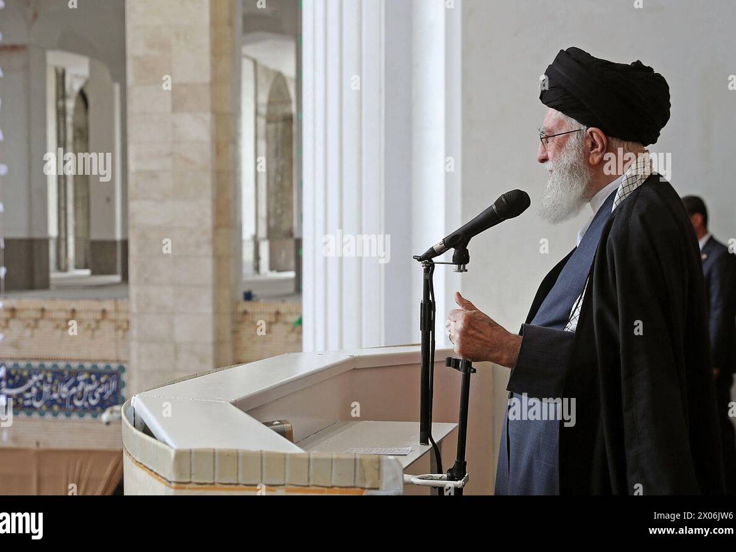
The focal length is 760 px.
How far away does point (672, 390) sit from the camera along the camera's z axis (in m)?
1.28

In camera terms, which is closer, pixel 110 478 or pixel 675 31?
pixel 675 31

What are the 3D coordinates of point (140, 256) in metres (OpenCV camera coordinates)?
(-1.83, -0.15, 6.06)

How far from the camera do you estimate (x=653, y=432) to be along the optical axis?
125cm

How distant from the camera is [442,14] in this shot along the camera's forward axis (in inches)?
105

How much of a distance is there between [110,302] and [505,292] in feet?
14.9

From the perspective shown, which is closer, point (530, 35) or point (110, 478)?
point (530, 35)

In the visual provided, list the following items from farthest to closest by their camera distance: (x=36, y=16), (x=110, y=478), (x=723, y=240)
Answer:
(x=36, y=16) → (x=110, y=478) → (x=723, y=240)

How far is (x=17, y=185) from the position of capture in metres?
7.13

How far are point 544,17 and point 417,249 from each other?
95cm

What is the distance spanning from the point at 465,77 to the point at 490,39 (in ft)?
0.52

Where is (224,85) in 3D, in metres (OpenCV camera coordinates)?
(-1.15, -1.52, 6.01)

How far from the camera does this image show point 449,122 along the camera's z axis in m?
2.71

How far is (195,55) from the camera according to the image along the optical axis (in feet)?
19.5

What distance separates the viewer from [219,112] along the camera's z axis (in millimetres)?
6049

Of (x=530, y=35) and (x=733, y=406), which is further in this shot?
(x=733, y=406)

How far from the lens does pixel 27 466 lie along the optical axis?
6.37 metres

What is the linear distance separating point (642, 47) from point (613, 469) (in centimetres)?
187

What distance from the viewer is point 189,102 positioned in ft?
19.5

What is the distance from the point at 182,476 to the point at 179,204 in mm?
5296

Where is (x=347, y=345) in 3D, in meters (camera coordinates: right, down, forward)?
(-0.08, 0.27, 2.89)

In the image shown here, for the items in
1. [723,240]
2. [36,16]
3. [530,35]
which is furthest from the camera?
[36,16]

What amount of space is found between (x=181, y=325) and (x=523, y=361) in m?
5.01
